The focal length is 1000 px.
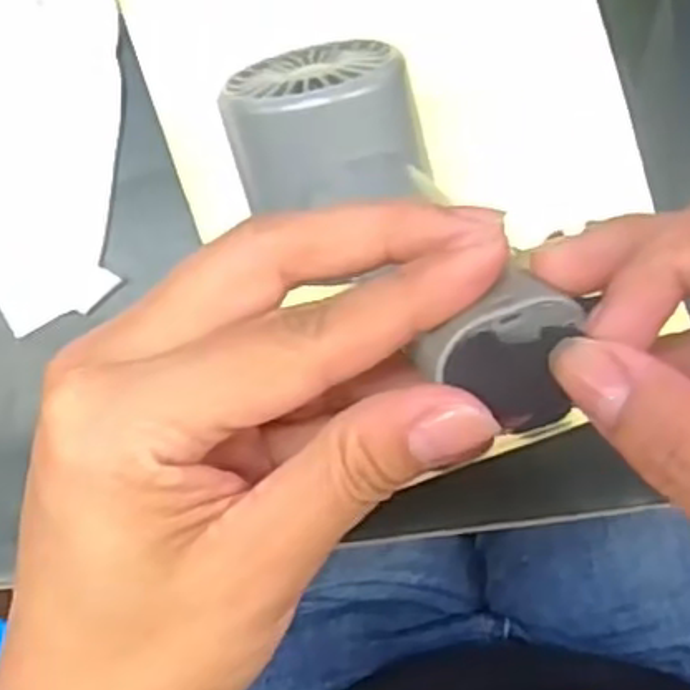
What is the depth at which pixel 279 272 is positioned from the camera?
20.0cm

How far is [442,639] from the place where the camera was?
1.502 ft

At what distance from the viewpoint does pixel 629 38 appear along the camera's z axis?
1.115ft

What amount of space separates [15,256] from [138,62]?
0.244 feet

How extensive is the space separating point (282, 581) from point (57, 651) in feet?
0.144

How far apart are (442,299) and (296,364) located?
29 millimetres

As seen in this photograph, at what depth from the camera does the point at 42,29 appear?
0.338 m

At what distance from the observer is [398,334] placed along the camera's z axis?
18.5 centimetres

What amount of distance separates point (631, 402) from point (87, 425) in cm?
9.5

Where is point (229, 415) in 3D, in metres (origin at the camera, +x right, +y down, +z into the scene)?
(-0.020, 0.013, 0.183)

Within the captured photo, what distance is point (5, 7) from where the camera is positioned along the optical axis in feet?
1.104

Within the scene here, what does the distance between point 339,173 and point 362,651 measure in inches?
9.69

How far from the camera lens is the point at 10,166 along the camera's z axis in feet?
1.116

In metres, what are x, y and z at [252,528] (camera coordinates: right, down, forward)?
(-0.017, 0.034, 0.189)

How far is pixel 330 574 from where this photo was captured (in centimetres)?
47.3

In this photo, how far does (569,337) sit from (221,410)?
0.065m

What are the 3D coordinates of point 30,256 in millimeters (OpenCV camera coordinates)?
(-100, -28, 340)

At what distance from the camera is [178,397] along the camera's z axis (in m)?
0.182
